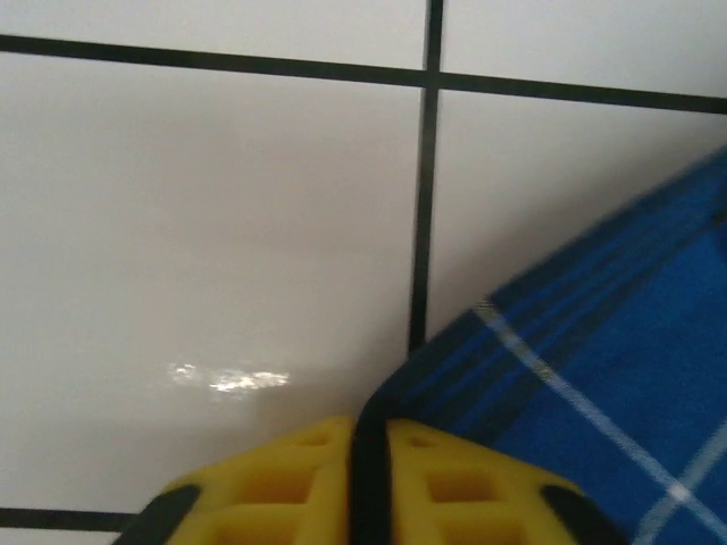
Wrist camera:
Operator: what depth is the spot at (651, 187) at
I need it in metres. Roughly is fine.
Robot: About 0.10 meters.
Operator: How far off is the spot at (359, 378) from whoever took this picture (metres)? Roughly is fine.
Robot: About 0.10 meters.
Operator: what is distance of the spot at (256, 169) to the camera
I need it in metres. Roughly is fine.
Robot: About 0.10 meters.
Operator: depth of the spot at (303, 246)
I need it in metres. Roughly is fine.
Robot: About 0.10 meters.
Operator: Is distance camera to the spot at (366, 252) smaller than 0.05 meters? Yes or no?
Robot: No.
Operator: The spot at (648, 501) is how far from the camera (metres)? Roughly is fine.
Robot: About 0.10 meters.
